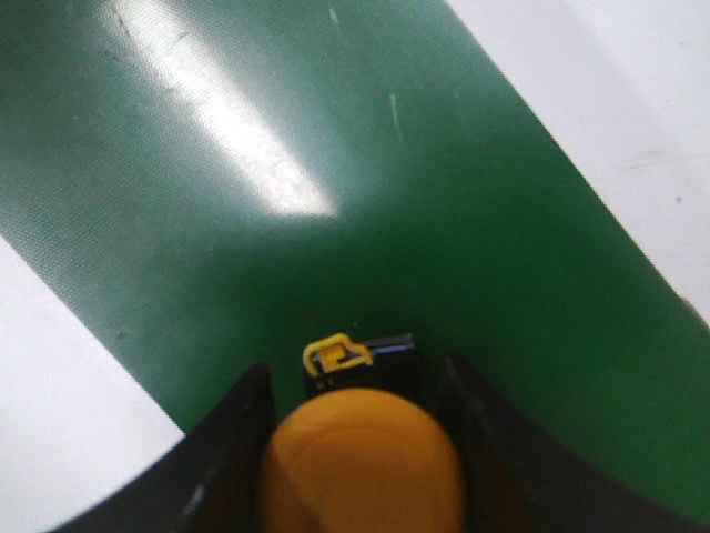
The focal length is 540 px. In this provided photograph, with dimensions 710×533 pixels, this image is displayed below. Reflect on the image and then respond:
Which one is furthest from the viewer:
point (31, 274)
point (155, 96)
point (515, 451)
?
point (31, 274)

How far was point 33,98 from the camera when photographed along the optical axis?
16.4 centimetres

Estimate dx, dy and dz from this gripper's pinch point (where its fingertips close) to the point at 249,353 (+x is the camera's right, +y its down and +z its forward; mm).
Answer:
(-35, -1, 54)

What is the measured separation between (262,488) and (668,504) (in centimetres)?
15.4

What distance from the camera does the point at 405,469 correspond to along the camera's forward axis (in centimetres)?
9.3

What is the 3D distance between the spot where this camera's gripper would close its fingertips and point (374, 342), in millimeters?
18

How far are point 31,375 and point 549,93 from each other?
0.253m

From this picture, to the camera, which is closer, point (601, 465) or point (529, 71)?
point (601, 465)

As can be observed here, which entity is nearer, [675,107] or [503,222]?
[503,222]

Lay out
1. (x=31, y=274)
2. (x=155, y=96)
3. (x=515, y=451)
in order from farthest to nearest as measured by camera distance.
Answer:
(x=31, y=274) → (x=155, y=96) → (x=515, y=451)

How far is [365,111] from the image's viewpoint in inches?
6.66

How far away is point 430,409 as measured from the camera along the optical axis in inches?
6.83

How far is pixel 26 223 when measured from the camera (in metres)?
0.165

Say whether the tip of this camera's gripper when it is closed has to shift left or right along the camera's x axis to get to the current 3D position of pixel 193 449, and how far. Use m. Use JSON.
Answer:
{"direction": "left", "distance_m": 0.026}

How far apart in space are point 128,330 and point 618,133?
0.213m

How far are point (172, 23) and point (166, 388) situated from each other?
0.361 ft

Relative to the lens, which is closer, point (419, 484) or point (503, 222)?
point (419, 484)

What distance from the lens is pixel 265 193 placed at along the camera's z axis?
168mm

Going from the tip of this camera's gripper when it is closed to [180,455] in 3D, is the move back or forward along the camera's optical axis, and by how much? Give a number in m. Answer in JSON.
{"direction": "back", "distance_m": 0.037}

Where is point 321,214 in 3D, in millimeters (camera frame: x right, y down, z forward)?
(-9, -12, 170)

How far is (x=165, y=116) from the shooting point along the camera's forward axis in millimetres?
166

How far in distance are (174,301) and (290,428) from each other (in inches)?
3.28

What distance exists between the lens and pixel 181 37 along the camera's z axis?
16.5 centimetres

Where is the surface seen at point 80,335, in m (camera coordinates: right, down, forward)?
(-0.116, 0.035, 0.237)

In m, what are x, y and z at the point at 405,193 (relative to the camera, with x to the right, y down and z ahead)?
(0.017, -0.019, 0.171)

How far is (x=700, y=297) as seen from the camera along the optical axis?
9.58 inches

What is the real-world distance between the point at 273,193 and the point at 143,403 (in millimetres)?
128
